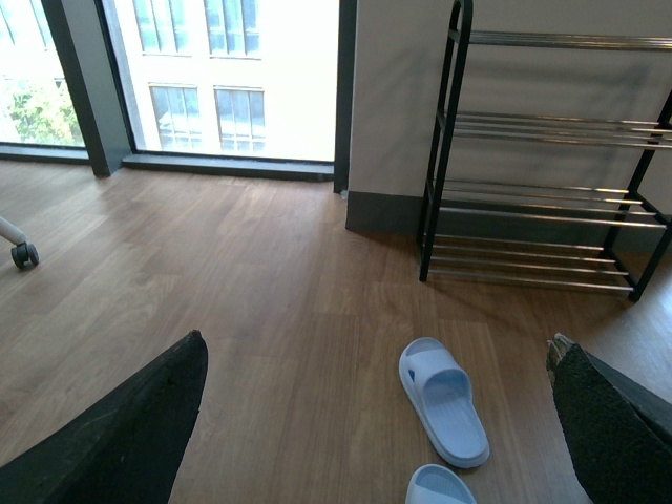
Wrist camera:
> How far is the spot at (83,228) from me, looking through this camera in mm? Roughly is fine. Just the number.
1242
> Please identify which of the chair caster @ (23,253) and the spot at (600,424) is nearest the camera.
spot at (600,424)
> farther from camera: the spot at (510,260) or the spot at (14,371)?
spot at (510,260)
